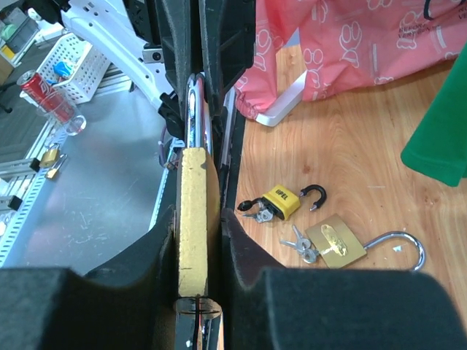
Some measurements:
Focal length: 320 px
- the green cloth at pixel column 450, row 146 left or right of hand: right
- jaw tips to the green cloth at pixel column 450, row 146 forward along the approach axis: 0.110 m
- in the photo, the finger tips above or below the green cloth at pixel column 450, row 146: below
